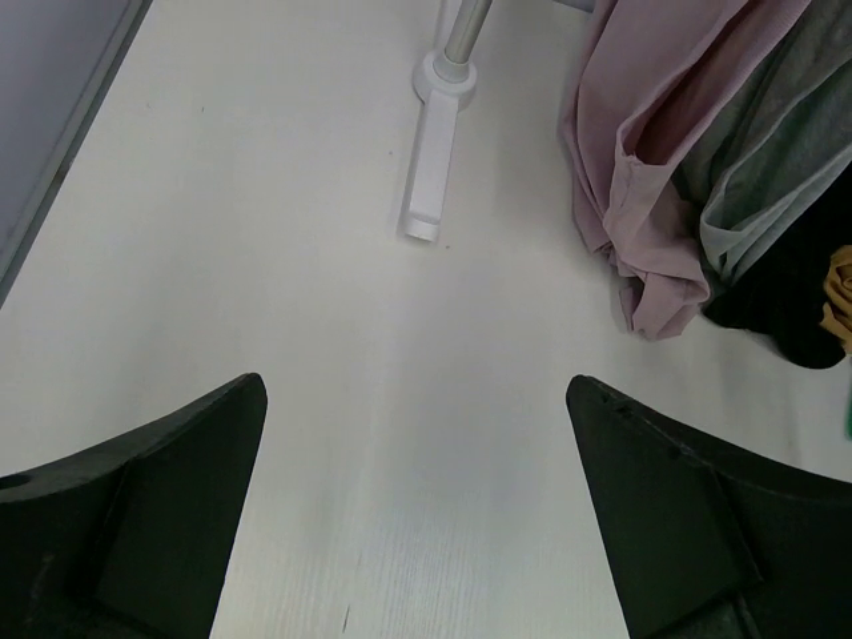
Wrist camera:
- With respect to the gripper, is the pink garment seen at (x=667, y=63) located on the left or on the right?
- right
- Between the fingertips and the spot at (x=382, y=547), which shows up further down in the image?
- the spot at (x=382, y=547)
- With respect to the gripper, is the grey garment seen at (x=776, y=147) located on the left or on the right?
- right
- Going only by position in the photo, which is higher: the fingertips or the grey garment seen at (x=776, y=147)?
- the grey garment seen at (x=776, y=147)
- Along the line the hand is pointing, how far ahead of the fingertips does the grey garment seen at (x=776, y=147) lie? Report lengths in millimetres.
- 265 millimetres
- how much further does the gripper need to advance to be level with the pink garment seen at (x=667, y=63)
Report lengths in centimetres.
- 25.7 centimetres
